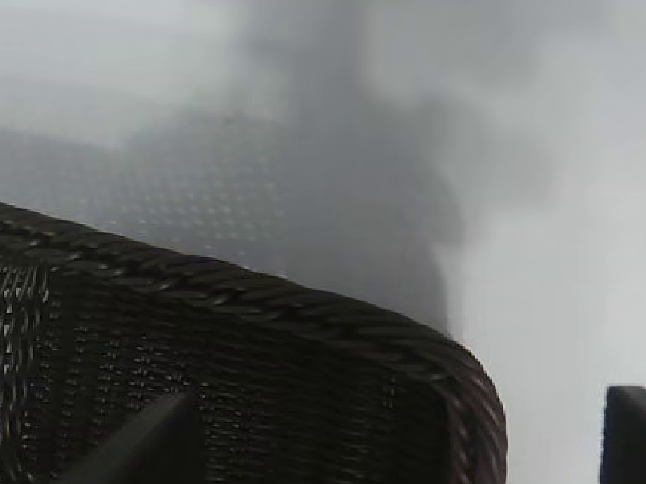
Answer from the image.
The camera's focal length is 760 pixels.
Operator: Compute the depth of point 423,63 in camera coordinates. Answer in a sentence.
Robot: Its depth is about 0.333 m.
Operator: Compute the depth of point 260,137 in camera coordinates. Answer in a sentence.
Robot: Its depth is about 0.361 m.
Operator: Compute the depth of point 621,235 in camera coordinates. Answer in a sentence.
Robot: Its depth is about 0.295 m.
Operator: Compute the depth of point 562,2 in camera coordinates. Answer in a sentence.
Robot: Its depth is about 0.312 m.
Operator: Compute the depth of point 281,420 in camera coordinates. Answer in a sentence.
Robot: Its depth is about 0.341 m.
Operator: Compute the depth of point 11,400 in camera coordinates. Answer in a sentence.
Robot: Its depth is about 0.392 m.
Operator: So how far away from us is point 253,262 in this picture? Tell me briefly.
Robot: Around 0.356 m.
